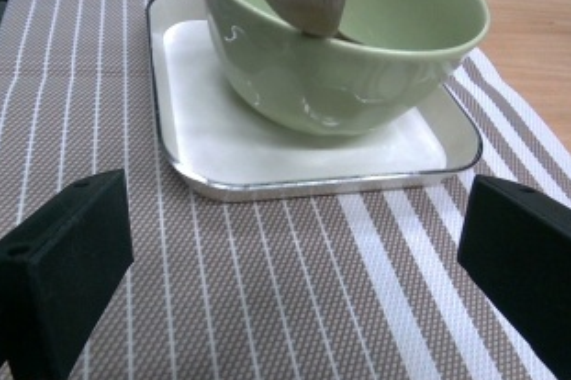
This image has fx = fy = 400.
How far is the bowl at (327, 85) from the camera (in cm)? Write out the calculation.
Physical size ≈ 9.8 cm
Opposite edges: (215, 47), (470, 47)
Size in the image = 470 − 215 = 255 px
Distance = focal length × physical size ÷ size in the image = 400 × 9.8 ÷ 255 = 15.4 cm
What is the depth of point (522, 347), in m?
0.15
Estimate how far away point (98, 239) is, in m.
0.08
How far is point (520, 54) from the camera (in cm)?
29.5
